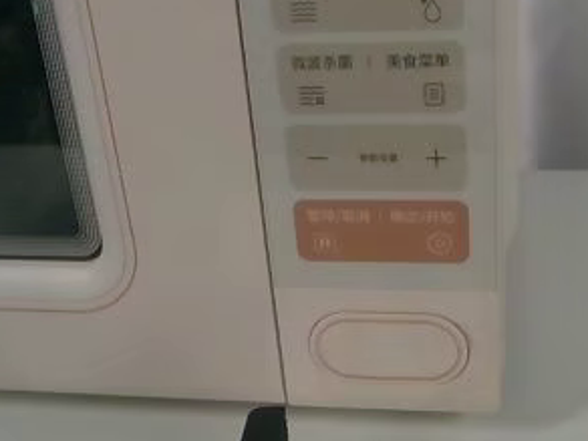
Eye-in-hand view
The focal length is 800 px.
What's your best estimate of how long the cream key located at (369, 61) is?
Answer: 57 millimeters
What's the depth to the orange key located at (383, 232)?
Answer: 267 millimeters
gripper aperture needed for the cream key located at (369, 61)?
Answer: 22 millimeters
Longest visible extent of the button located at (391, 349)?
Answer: 57 millimeters
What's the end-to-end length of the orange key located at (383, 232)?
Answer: 59 millimeters
